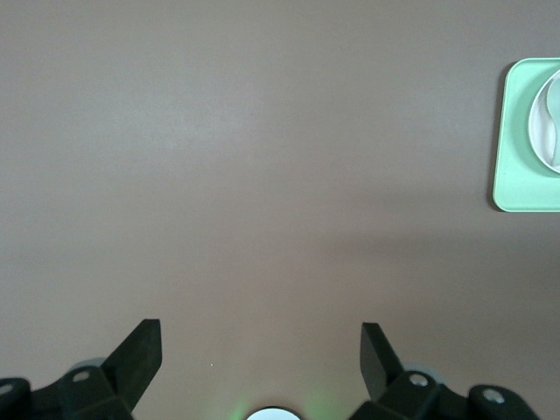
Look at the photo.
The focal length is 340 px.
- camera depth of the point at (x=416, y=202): 63.2 cm
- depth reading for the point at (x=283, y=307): 67.6 cm
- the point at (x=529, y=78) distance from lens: 58.4 cm
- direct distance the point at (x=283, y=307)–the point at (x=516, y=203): 48.2 cm
